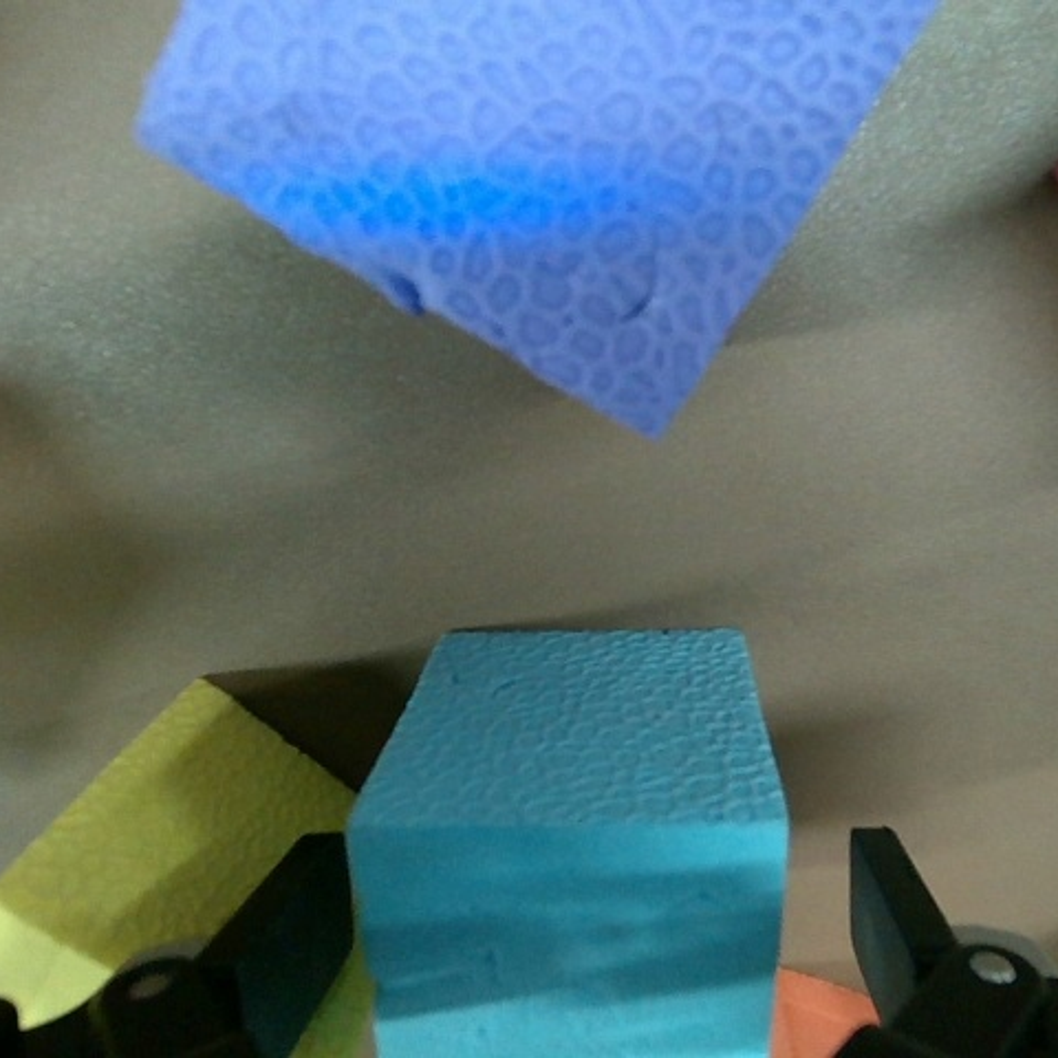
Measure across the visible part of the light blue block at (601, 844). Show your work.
Actual span ≈ 5.7 cm
Opposite edges: (349, 844), (785, 844)
Span in pixels = 785 - 349 = 436 px
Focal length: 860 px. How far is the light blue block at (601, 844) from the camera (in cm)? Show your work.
Depth = focal length × actual span / span in pixels = 860 × 5.7 / 436 = 11.2 cm
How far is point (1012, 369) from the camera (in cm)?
15.0
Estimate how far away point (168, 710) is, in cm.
15.9
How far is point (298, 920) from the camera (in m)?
0.127
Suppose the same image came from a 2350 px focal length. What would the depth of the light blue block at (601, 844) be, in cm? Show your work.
Depth = focal length × actual span / span in pixels = 2350 × 5.7 / 436 = 30.7 cm
